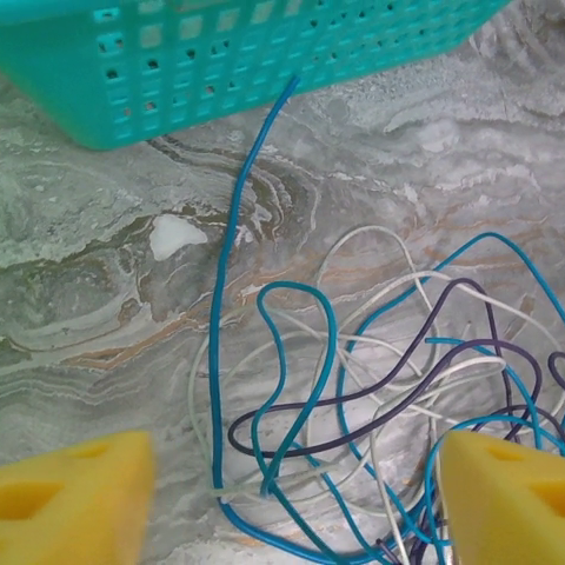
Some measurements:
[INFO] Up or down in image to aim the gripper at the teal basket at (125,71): Up.
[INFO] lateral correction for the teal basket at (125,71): Left.
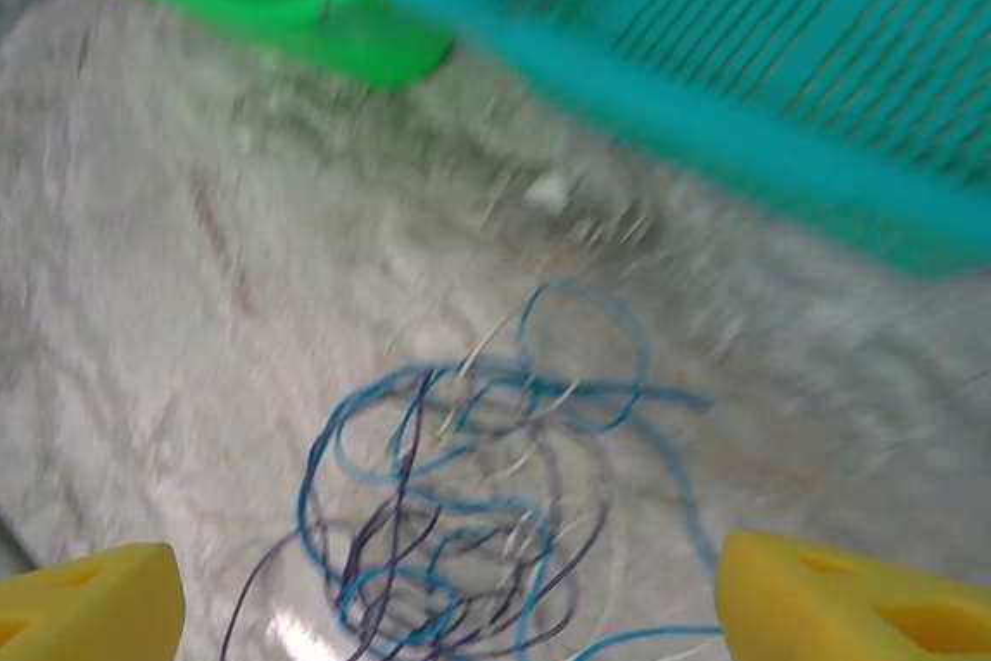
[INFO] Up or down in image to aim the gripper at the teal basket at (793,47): Up.
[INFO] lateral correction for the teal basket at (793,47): Right.
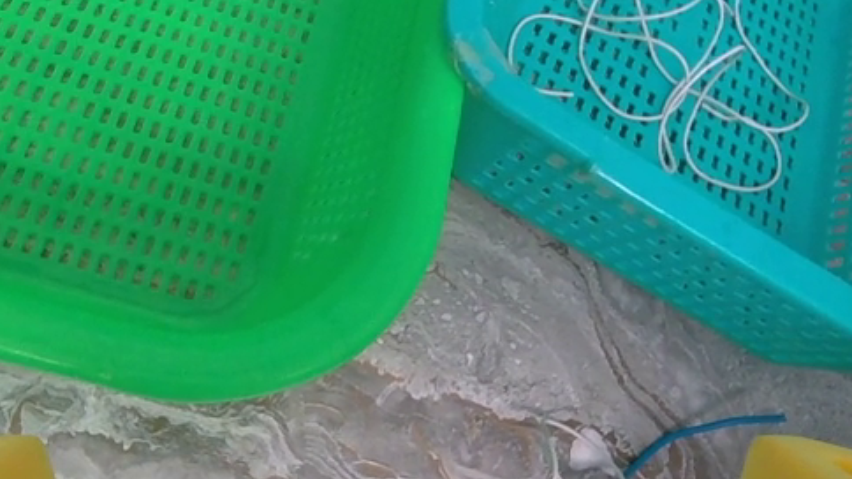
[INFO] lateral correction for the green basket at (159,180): Left.
